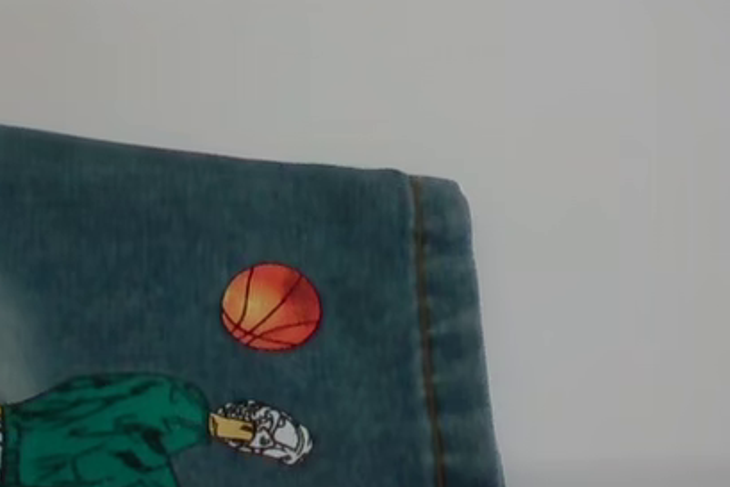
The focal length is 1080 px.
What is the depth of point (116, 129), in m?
0.333
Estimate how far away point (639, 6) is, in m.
0.379
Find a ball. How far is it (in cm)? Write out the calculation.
Location: (270, 307)
Opposite edges: (220, 307), (322, 307)
Size in pixels = 322 − 220 = 102 px
Physical size ≈ 2.7 cm
Distance from the camera = focal length × physical size ÷ size in pixels = 1080 × 2.7 ÷ 102 = 28.6 cm
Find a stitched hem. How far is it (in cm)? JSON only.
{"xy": [447, 402], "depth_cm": 27.6}
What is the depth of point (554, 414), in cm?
28.2
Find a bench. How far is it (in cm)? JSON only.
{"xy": [636, 82], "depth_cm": 35.7}
